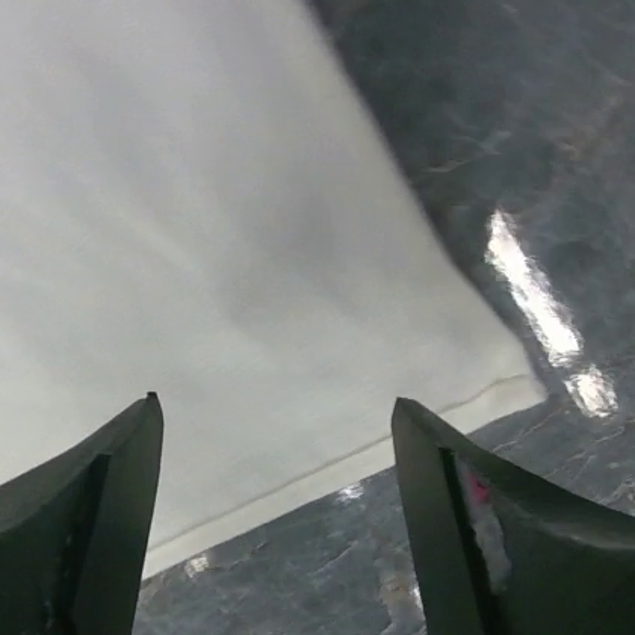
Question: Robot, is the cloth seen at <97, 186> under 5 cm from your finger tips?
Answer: No.

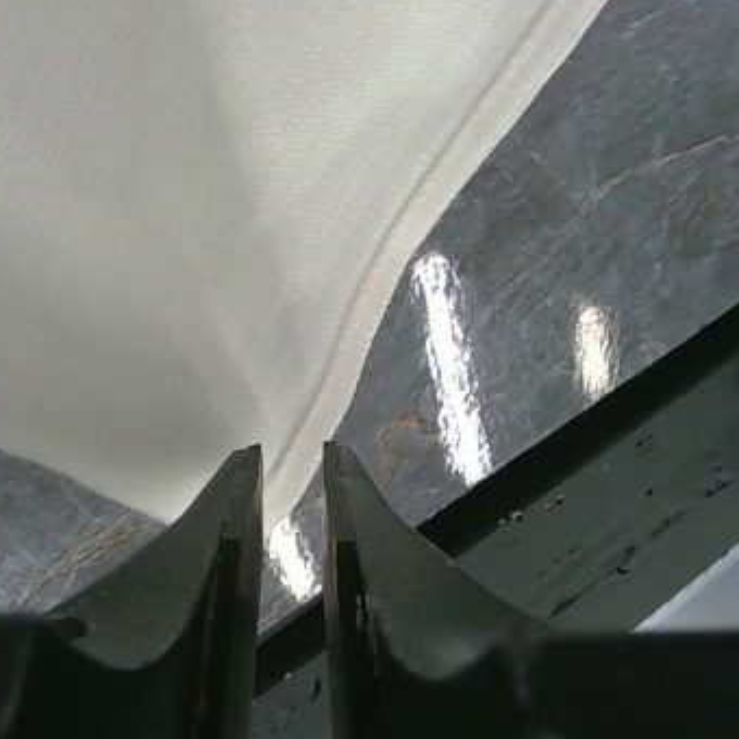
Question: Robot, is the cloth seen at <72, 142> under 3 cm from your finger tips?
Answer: No.

